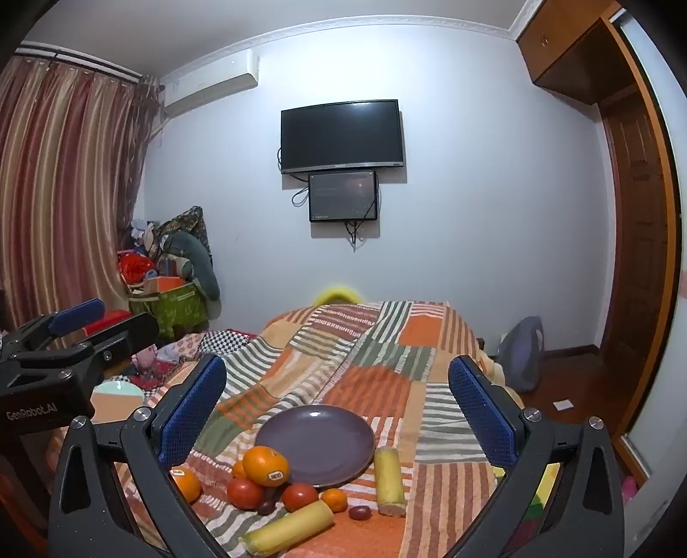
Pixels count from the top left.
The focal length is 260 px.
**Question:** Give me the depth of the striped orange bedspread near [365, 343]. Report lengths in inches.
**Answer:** 28.1 inches

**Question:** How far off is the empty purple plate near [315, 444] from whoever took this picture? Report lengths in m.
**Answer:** 0.379 metres

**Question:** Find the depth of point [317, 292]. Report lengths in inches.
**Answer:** 65.4 inches

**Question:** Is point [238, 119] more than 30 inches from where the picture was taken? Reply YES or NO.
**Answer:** YES

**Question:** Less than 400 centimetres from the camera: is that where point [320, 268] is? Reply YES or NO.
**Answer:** YES

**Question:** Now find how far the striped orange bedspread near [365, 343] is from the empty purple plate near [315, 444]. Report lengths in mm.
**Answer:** 367 millimetres

